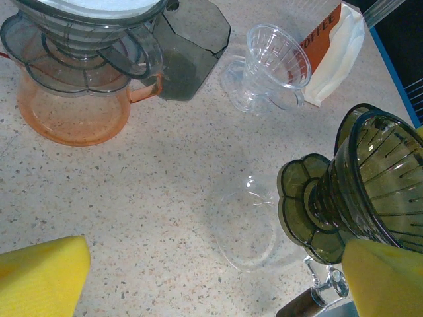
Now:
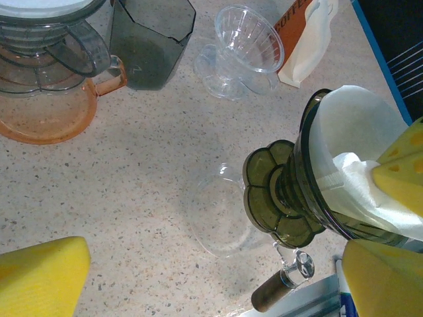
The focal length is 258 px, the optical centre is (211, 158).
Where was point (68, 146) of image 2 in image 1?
[99, 149]
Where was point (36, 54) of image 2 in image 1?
[85, 57]
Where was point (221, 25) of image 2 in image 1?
[252, 42]
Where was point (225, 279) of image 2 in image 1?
[247, 295]
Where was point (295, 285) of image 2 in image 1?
[327, 305]
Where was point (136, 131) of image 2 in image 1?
[164, 140]
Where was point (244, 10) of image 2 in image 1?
[274, 30]
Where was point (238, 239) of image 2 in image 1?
[260, 255]
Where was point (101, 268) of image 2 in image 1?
[125, 275]
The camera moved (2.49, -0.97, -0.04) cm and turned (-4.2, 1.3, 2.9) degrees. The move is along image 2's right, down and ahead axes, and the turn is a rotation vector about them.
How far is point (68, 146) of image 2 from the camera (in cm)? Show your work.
Same point in image 1: (99, 149)
Lens distortion: small
With the camera's turn undone = (99, 149) rotated by (4.2, -1.3, -2.9) degrees = (91, 136)
Disparity in x = 91 - 68 = 23 px
Pixels from centre = 91 - 211 = -120 px
Depth = (focal length * move right - pixels from centre * move ahead) / disparity = (258 * 2.49 - (-120) * (-0.04)) / 23 = (642.42 - 4.8) / 23 = 637.62 / 23 = 27.7 cm
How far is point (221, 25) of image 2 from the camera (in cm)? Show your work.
Same point in image 1: (252, 42)
Lens distortion: small
With the camera's turn undone = (252, 42) rotated by (4.2, -1.3, -2.9) degrees = (241, 17)
Disparity in x = 241 - 221 = 20 px
Pixels from centre = 241 - 211 = 30 px
Depth = (focal length * move right - pixels from centre * move ahead) / disparity = (258 * 2.49 - 30 * (-0.04)) / 20 = (642.42 - (-1.2)) / 20 = 643.62 / 20 = 32.2 cm
